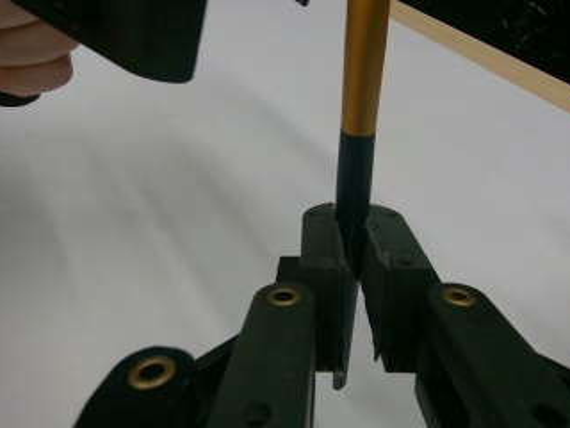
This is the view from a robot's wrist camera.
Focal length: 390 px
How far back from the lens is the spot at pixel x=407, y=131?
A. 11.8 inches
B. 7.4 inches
A

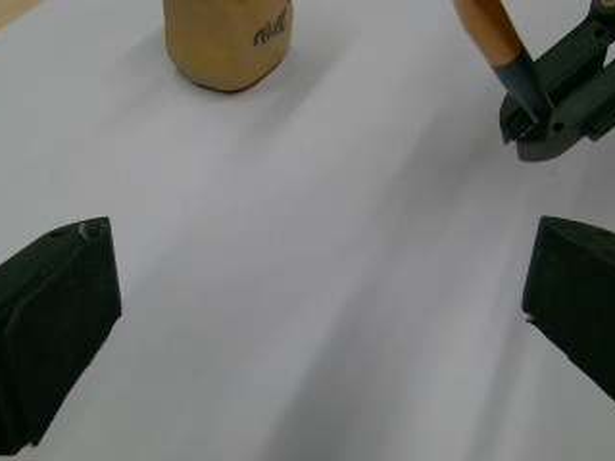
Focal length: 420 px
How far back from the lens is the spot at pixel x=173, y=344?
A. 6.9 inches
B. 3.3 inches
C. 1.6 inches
A

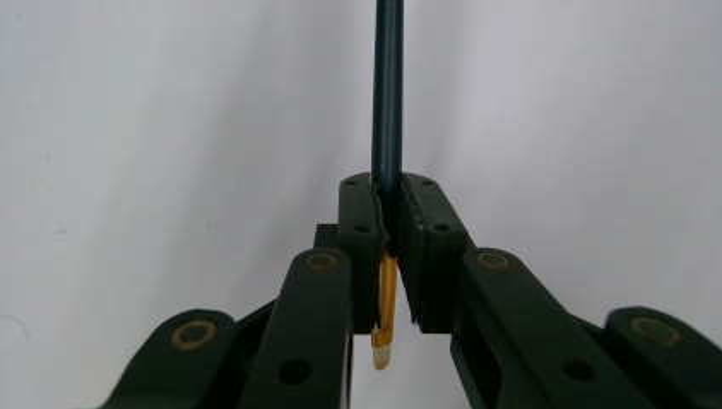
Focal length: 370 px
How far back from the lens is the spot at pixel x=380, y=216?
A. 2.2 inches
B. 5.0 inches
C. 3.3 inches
C

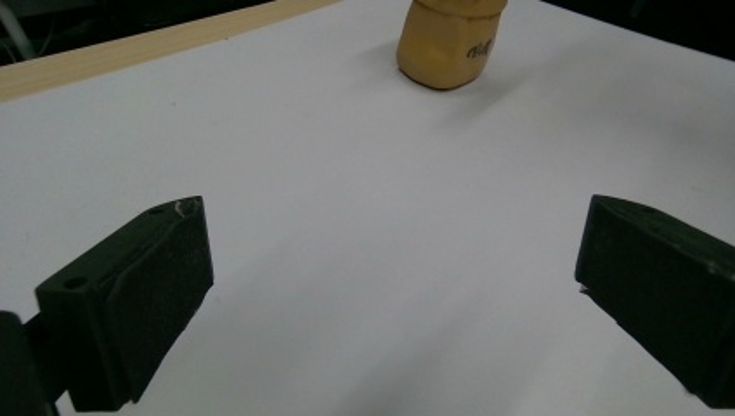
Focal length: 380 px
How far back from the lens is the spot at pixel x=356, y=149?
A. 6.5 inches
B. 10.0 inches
B

